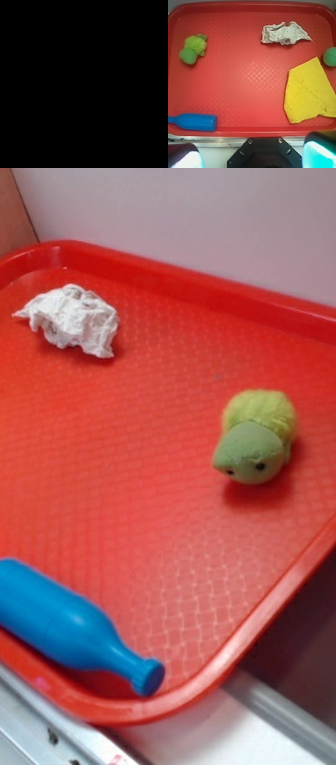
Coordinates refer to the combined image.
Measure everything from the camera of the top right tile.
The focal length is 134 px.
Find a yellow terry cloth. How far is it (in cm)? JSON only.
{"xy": [309, 93], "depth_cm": 29.1}
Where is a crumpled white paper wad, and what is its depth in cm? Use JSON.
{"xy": [284, 33], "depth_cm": 29.4}
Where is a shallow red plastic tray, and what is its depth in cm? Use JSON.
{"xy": [244, 99], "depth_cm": 29.3}
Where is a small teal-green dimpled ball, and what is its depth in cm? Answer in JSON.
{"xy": [333, 57], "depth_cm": 27.5}
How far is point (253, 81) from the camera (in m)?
0.296
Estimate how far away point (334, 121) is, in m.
0.282
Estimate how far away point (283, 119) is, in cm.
29.2
